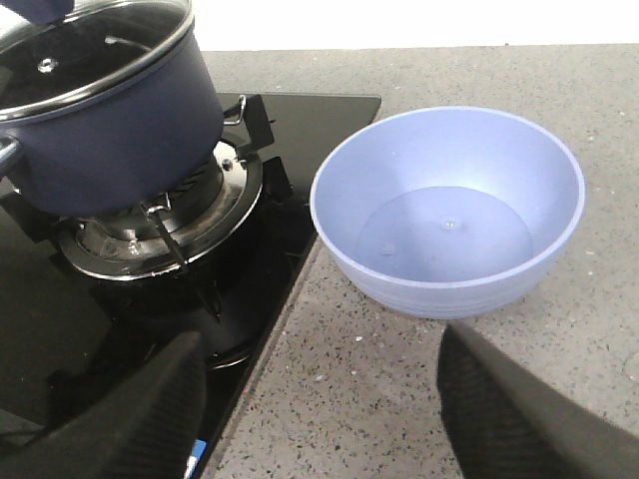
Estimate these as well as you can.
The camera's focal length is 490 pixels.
In camera coordinates, point (x=292, y=327) has a depth of 0.316 m.
Between point (x=554, y=25) and point (x=43, y=429), the distance is 0.541 m.
In the comparison between point (x=559, y=192) and point (x=554, y=25), the closer to the camera is point (x=559, y=192).
